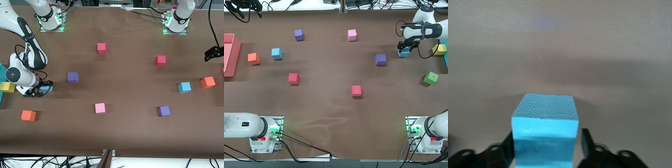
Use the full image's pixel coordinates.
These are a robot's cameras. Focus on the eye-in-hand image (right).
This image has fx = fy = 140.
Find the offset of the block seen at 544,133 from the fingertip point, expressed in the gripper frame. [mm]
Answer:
Left: 4 millimetres, up: 21 millimetres, back: 40 millimetres.
